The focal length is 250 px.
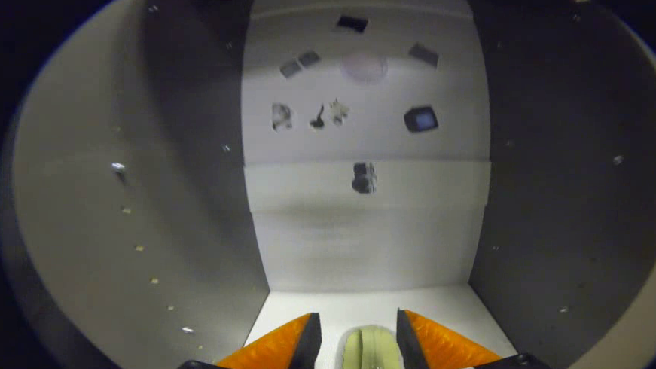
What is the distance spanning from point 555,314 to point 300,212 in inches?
14.00

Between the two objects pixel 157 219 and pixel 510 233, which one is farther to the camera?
pixel 510 233

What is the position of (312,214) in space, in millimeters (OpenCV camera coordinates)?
(-22, 49, 346)

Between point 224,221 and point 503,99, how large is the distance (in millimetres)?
394

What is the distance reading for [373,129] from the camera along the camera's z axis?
0.318m

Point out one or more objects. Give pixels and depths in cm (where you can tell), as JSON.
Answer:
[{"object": "cabinet", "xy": [96, 181]}, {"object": "pale back panel", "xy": [367, 218], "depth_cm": 34.1}]

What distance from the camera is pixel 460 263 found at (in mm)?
346

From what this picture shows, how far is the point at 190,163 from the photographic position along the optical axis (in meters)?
0.215

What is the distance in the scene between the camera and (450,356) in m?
0.070

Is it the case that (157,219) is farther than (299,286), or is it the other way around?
(299,286)

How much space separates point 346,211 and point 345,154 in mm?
89

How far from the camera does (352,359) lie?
197 mm

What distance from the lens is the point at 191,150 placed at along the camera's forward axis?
0.713 ft

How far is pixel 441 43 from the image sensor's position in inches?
10.97

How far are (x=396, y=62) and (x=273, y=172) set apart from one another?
0.803 ft

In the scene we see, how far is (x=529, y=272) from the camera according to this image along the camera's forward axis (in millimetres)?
198

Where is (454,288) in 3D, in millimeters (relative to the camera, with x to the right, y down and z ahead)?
(214, 201, 345)

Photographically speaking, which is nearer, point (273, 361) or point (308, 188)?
point (273, 361)
